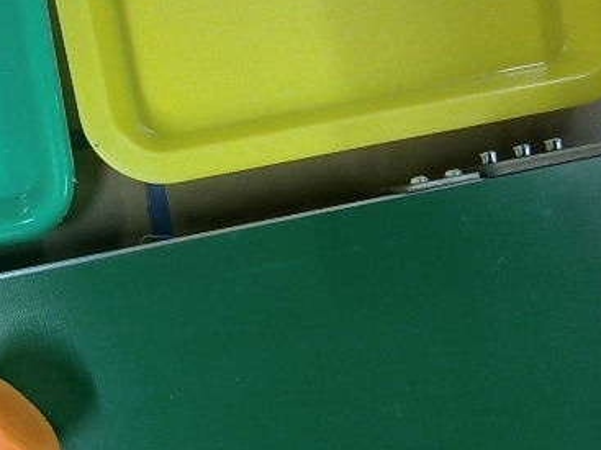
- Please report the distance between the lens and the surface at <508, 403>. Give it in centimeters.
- about 33 centimeters
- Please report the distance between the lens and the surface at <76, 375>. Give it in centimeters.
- about 30 centimeters
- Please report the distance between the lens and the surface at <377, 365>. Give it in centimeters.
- about 32 centimeters
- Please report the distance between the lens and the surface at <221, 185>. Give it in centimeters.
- about 37 centimeters
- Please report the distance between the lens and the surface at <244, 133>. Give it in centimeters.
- about 35 centimeters
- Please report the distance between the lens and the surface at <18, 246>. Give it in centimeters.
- about 35 centimeters
